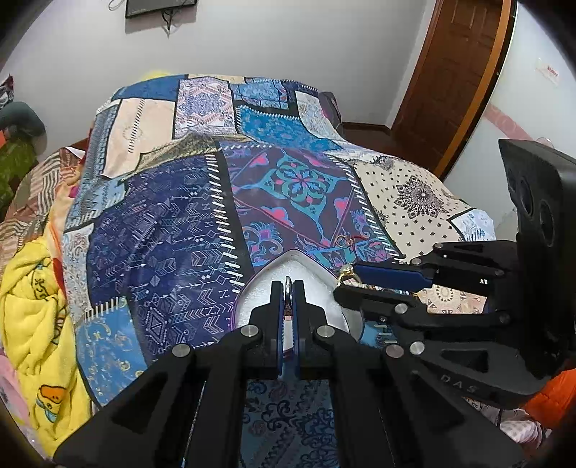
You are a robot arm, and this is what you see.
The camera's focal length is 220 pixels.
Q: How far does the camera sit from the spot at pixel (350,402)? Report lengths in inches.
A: 1.8 in
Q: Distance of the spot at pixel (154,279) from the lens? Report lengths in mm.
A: 182 mm
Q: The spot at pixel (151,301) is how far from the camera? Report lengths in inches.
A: 6.8 in
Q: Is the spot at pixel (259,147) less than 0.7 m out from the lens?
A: yes
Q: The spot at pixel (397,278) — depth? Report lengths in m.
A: 0.129 m
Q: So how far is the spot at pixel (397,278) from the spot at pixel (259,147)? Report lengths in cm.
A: 27.6 cm
